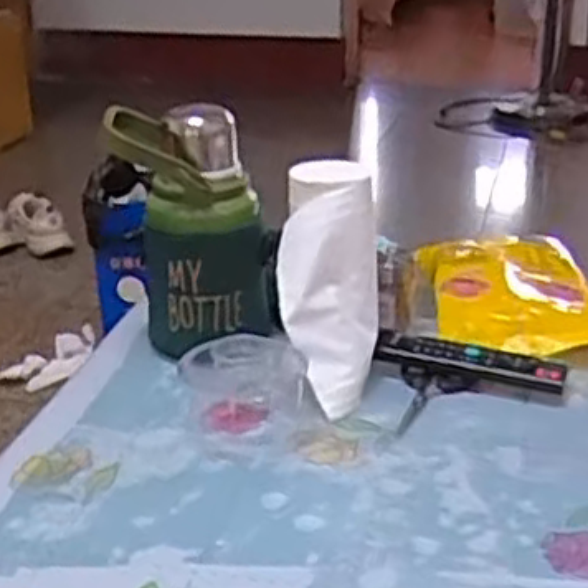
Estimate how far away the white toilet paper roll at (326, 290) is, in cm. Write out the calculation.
Endpoints: (330, 159), (329, 419)
Real span ≈ 21.0 cm
Span in the image = √((330 - 329)² + (419 - 159)²) = 260 px
Focal length ≈ 1040 px
Distance from the camera = focal length · real span / span in the image = 1040 · 21.0 / 260 = 84.0 cm
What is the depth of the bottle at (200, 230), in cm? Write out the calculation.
Endpoints: (121, 105), (176, 359)
Real span ≈ 22.3 cm
Span in the image = √((176 - 121)² + (359 - 105)²) = 260 px
Distance from the camera = focal length · real span / span in the image = 1040 · 22.3 / 260 = 89.2 cm
